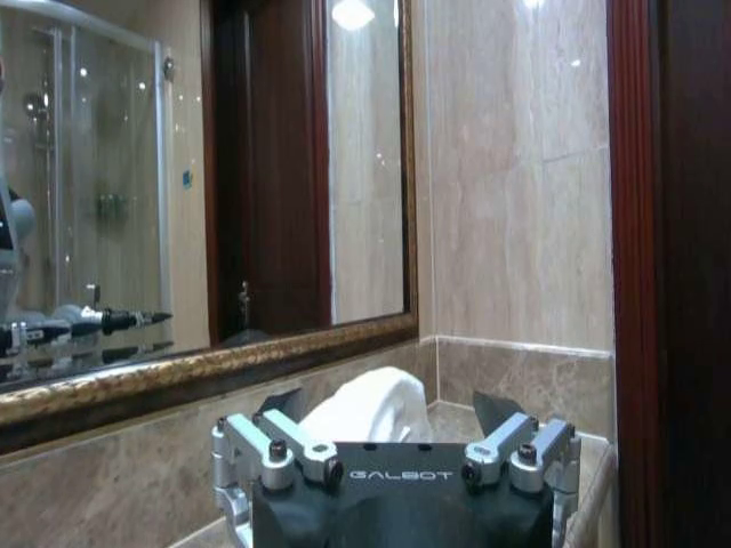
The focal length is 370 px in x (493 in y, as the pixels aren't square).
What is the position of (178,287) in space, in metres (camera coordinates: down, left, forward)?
(0.031, 0.951, 1.840)

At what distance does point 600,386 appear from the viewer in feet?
2.272

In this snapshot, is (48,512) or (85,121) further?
(85,121)

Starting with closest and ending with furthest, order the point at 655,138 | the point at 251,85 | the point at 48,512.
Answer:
the point at 48,512, the point at 655,138, the point at 251,85

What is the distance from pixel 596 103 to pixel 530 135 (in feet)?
0.411

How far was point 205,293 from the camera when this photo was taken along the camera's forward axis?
1.662 metres

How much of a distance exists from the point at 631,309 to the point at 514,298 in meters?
0.213

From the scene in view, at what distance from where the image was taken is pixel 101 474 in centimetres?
40.2

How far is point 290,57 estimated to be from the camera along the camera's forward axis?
1.439m

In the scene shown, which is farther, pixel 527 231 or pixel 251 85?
pixel 251 85

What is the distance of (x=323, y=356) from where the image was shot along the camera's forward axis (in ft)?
2.090

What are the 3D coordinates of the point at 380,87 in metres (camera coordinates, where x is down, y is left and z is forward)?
(-0.406, -0.029, 1.052)

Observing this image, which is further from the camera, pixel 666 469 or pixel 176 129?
pixel 176 129

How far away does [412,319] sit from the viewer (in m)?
0.827

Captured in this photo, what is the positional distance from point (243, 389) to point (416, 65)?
740 mm

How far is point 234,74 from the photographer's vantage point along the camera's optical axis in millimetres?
1673

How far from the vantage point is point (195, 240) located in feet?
5.639

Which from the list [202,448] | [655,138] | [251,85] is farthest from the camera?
[251,85]

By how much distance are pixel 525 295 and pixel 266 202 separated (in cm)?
110.4

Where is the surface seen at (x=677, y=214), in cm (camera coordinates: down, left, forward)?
(-9.3, -58.5, 70.5)

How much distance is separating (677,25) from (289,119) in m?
1.167

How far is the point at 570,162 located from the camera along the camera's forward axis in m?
0.739

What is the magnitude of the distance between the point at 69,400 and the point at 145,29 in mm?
2149
